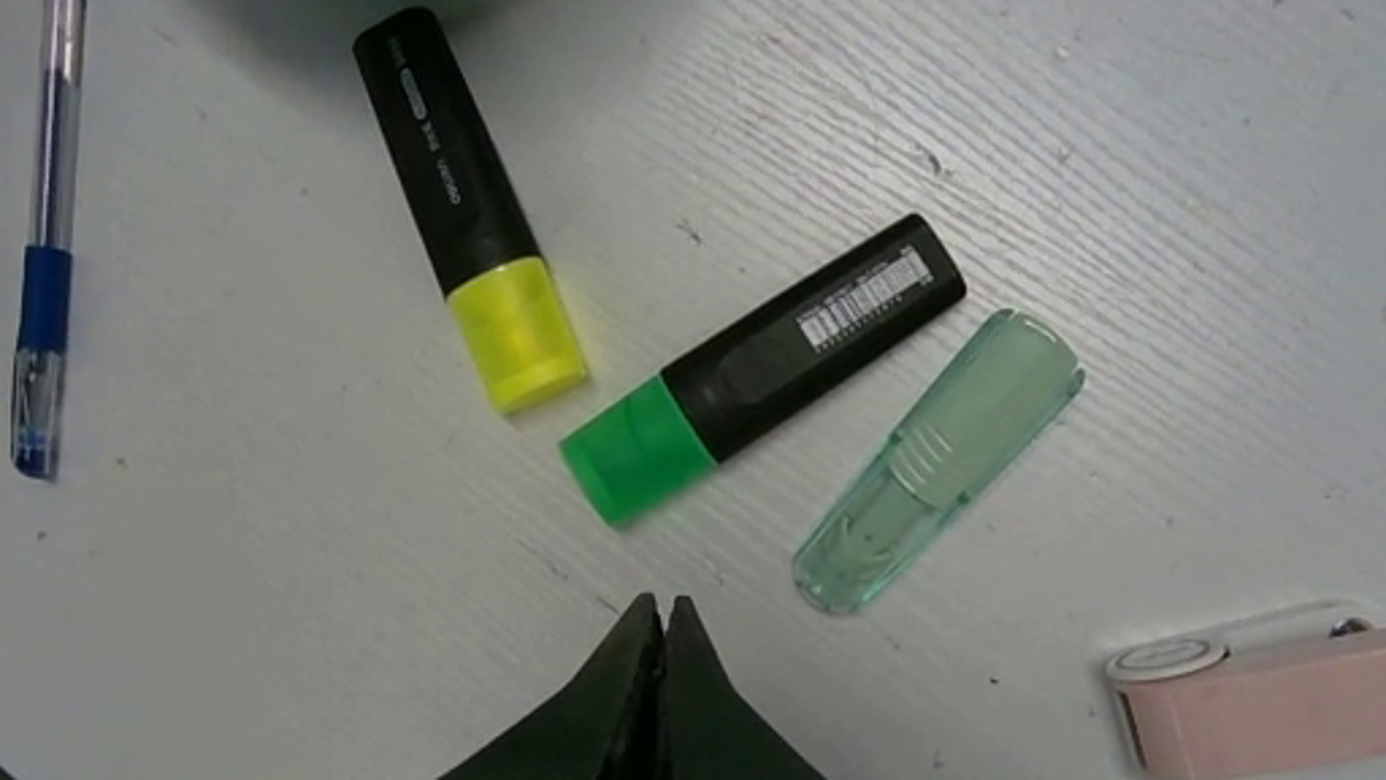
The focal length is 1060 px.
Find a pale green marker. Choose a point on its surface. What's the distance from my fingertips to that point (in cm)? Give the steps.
Where the fingertips would meet: pixel (662, 621), depth ≈ 14.9 cm
Pale green marker: pixel (1011, 380), depth ≈ 24.3 cm
Ahead = object depth − fingertip depth = 24.3 − 14.9 = 9.4 cm
Right of the fingertips ≈ 7.6 cm
Down from the fingertips ≈ -4.5 cm
Distance = √(ahead² + right² + down²) = √(9.4² + 7.6² + (-4.5)²) = 12.9 cm
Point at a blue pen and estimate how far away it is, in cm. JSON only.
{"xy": [47, 264], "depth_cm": 29.9}
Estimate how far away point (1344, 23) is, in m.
0.24
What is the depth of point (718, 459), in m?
0.26
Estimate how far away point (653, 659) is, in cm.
12.1
